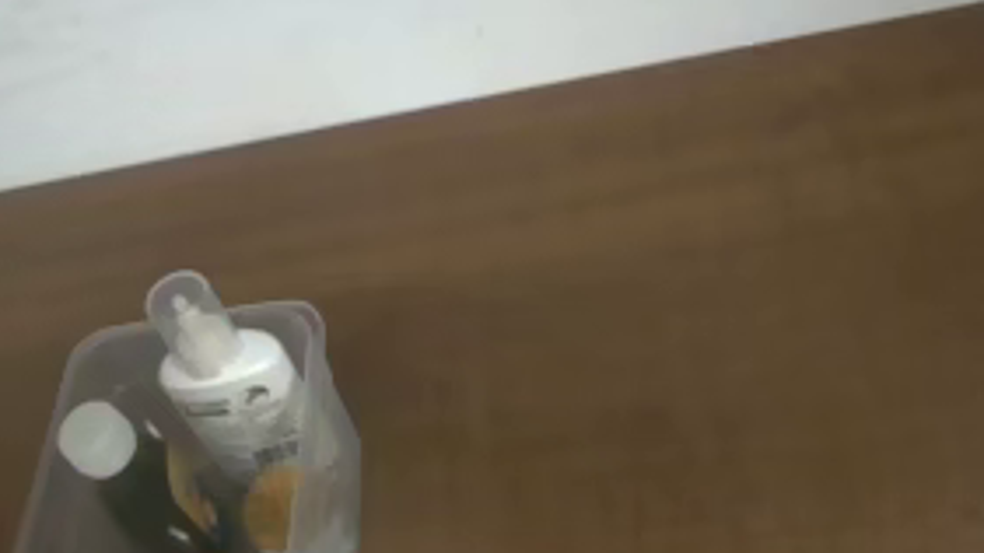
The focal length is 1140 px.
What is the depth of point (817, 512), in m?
0.507
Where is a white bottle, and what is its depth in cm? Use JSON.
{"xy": [225, 369], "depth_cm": 52.5}
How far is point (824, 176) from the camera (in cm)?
63.2
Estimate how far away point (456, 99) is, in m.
0.757
